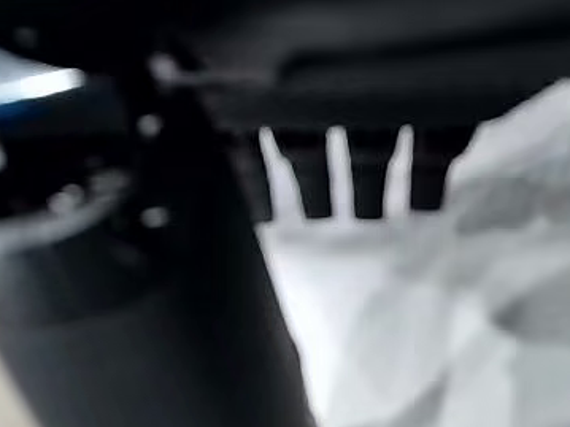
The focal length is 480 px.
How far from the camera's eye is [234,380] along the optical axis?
0.069 meters

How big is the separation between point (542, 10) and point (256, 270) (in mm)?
49

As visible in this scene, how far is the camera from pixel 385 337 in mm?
189

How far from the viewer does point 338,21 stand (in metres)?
0.048

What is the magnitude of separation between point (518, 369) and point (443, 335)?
31mm

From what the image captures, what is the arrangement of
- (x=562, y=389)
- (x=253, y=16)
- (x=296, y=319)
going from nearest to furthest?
(x=253, y=16), (x=562, y=389), (x=296, y=319)

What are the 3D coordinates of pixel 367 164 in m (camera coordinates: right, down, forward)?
(0.022, -0.013, 0.128)

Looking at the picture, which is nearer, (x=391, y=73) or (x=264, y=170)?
(x=391, y=73)

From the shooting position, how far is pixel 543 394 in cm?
13.4

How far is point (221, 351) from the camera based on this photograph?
0.218 ft

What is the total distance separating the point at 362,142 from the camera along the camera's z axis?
0.121 m

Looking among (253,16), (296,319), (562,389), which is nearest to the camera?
(253,16)

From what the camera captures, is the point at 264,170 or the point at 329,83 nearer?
the point at 329,83

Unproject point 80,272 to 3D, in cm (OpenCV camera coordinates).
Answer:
(-2.2, 0.7, 5.7)

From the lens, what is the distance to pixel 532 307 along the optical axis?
0.150 meters

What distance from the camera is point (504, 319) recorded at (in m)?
0.155

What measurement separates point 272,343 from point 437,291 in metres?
0.123

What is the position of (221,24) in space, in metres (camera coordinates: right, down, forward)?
(-0.006, -0.019, 0.050)

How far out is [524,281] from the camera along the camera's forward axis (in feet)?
0.516

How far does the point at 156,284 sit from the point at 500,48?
48 mm

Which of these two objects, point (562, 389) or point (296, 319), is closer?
point (562, 389)

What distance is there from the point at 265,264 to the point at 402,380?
0.403 feet
